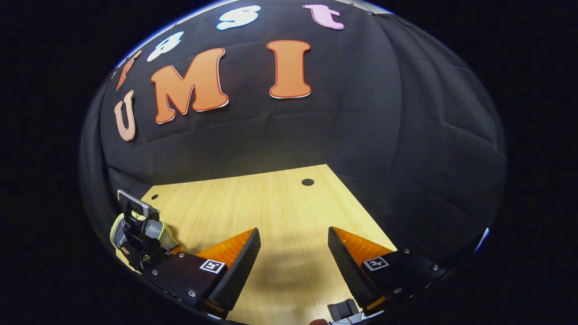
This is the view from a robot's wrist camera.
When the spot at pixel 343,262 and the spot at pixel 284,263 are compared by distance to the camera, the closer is the spot at pixel 343,262.
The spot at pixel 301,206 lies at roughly 47.2 cm from the camera.
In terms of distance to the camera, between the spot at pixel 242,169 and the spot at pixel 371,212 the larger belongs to the spot at pixel 371,212.
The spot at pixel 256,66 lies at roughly 39.3 cm from the camera.
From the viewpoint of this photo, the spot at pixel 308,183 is 59.2 cm away.
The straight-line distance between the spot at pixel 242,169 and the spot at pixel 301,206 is 35.2 cm.
